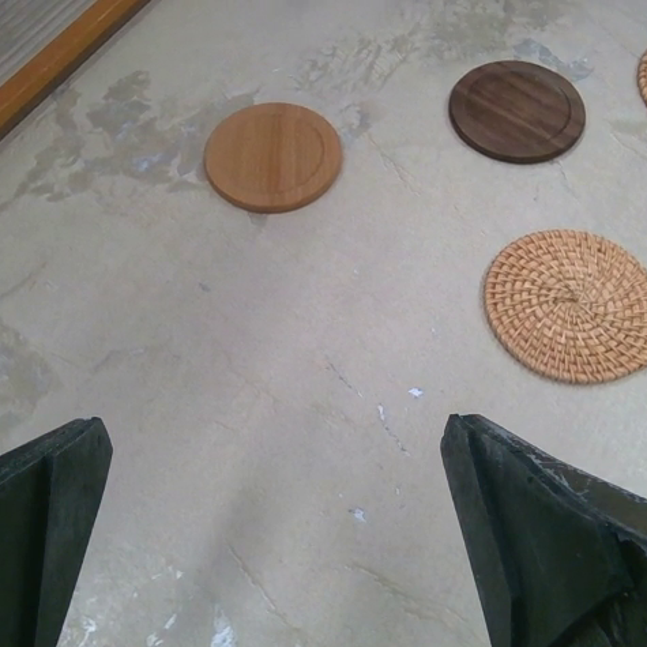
how much further forward from the jaw tips to the dark brown coaster located at (514, 102) 29.9 cm ahead.
Is the dark brown coaster located at (514, 102) sitting left or right of the fingertips? Hmm, right.
Which way must you shift to be aligned with the round tan wooden coaster located at (273, 155): left or right? Left for the round tan wooden coaster located at (273, 155).
